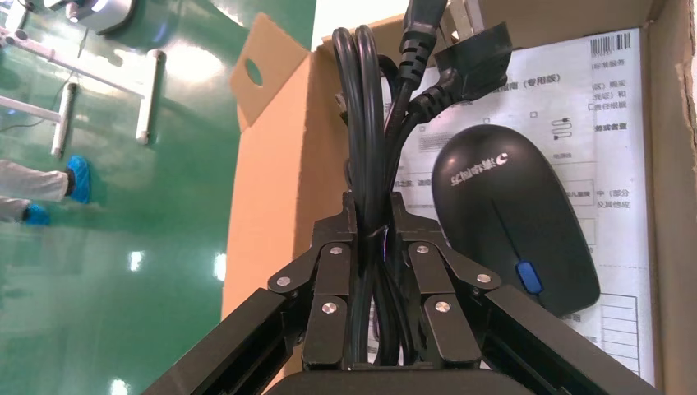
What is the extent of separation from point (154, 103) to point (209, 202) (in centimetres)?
69.9

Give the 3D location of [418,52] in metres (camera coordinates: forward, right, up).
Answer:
(0.154, 0.030, 0.064)

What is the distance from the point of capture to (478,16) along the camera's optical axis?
19.4cm

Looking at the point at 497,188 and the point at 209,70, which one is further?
the point at 209,70

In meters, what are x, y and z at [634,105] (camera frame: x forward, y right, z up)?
(0.185, 0.149, 0.050)

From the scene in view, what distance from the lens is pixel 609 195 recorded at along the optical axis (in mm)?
185

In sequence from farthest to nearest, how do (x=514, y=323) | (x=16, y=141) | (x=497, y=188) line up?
(x=16, y=141), (x=497, y=188), (x=514, y=323)

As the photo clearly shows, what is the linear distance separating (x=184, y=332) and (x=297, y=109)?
1.381 metres

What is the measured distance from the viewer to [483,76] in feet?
0.603

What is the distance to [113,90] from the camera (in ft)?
6.472

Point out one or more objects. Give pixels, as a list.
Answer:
- coiled power cord (362, 106)

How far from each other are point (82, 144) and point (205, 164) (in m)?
1.003

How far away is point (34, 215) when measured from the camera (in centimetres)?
195.8

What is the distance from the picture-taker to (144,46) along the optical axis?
1.910 m

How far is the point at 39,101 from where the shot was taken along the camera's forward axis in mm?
2341

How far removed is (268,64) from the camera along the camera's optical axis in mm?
265

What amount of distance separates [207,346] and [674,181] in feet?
0.646

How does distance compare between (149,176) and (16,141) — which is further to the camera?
(16,141)
